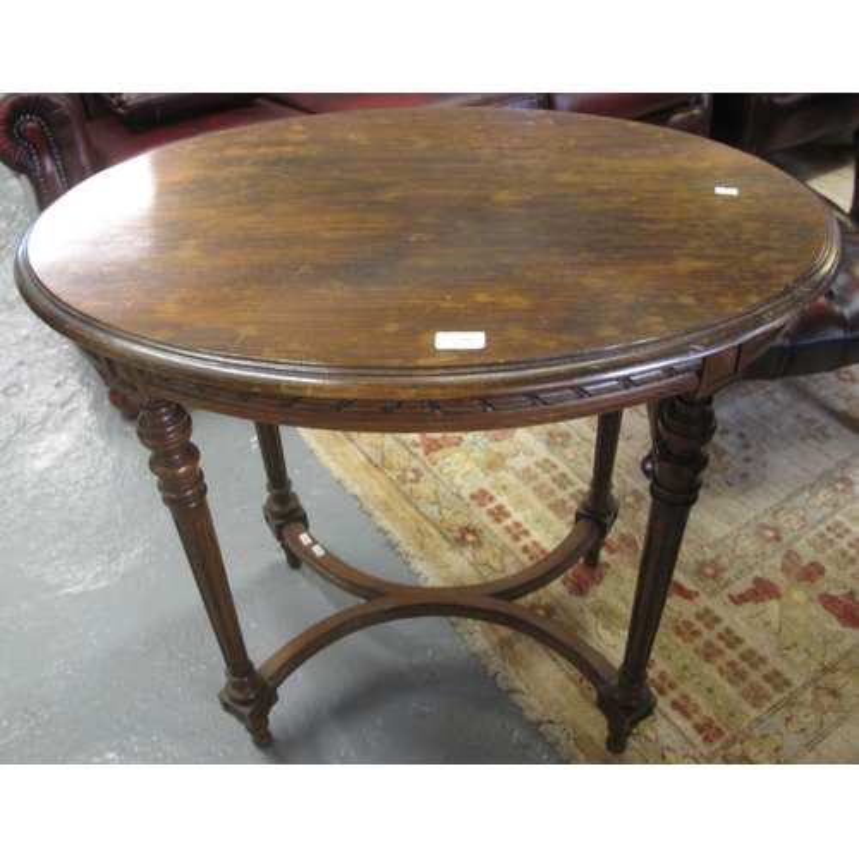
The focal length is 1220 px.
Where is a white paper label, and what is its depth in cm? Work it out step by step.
Pixel: (461, 341)
Edges: (435, 341), (485, 339)
Size in the image = sqrt((485 - 435)^2 + (341 - 339)^2) = 50 px
Actual size ≈ 5.0 cm
Distance from the camera = focal length * actual size / size in the image = 1220 * 5.0 / 50 = 122.0 cm
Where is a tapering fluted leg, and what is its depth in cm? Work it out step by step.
Pixel: (660, 557)
Edges: (615, 749), (691, 395)
Size in the image = sqrt((691 - 615)^2 + (749 - 395)^2) = 362 px
Actual size ≈ 42.0 cm
Distance from the camera = focal length * actual size / size in the image = 1220 * 42.0 / 362 = 141.5 cm
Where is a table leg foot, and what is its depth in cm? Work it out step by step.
Pixel: (249, 705)
Edges: (229, 674), (267, 744)
Size in the image = sqrt((267 - 229)^2 + (744 - 674)^2) = 80 px
Actual size ≈ 10.8 cm
Distance from the camera = focal length * actual size / size in the image = 1220 * 10.8 / 80 = 164.7 cm
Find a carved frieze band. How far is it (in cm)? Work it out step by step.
Pixel: (409, 409)
Edges: (105, 378), (693, 389)
Size in the image = sqrt((693 - 105)^2 + (389 - 378)^2) = 588 px
Actual size ≈ 59.1 cm
Distance from the camera = focal length * actual size / size in the image = 1220 * 59.1 / 588 = 122.6 cm
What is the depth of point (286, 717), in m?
1.76
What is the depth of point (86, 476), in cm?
223.0
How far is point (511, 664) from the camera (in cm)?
181.3
